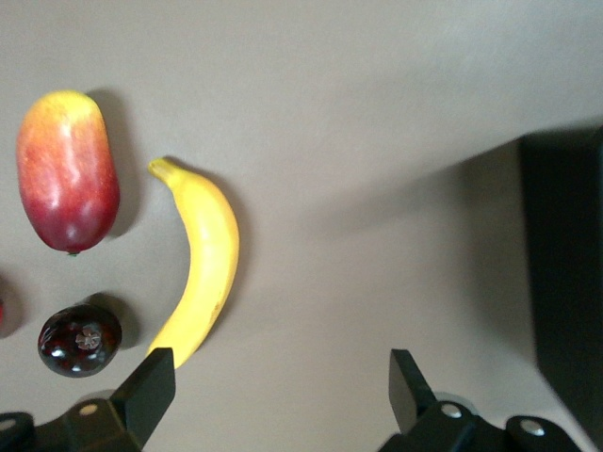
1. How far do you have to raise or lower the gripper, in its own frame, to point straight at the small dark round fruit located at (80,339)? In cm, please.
3.9 cm down
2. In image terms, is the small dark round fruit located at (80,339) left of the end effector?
Yes
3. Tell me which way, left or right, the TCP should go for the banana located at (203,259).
Left
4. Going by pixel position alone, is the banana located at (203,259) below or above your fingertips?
Above
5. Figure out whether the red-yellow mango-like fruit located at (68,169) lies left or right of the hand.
Left
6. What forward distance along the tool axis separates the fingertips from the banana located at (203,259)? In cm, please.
Roughly 12.3 cm
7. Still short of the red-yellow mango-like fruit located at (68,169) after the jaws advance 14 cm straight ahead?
No
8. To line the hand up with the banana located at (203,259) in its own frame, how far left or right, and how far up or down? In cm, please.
6.9 cm left, 2.9 cm up
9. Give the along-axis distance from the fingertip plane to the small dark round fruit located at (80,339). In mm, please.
Roughly 129 mm
